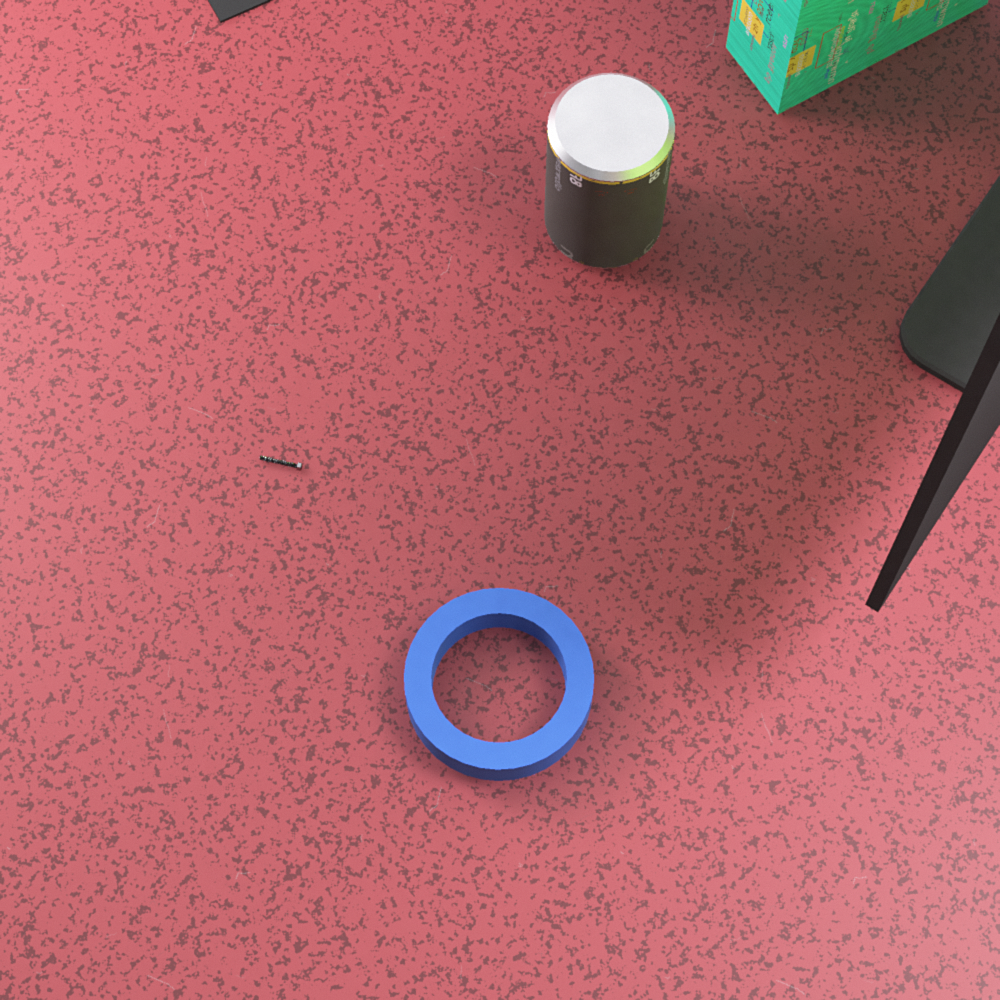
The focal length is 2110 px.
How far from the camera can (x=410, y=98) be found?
1.36 m

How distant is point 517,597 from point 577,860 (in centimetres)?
15.1

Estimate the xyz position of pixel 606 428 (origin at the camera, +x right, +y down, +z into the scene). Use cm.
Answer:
(6.4, -4.3, 126.6)

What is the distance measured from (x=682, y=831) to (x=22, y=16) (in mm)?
683

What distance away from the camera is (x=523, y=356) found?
4.215 feet

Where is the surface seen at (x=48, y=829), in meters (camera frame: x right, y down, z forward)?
(-0.251, 0.183, 1.171)

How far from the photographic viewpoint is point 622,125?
1.22 m

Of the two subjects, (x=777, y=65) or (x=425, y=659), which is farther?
(x=777, y=65)

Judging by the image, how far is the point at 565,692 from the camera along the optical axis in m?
1.18

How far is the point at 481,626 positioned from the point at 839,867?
0.792 feet

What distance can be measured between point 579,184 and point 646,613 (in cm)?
25.1

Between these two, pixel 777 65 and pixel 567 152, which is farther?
pixel 777 65

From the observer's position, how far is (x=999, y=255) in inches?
51.19

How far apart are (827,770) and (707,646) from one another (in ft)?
0.32

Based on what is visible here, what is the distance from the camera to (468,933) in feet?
3.77

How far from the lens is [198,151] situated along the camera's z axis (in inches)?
52.81

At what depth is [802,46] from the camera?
1.29m

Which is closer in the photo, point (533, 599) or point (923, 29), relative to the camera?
point (533, 599)

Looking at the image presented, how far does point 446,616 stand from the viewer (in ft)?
3.92

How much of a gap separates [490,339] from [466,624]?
0.19m

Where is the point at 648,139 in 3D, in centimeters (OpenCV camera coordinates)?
(8.6, -20.8, 121.6)
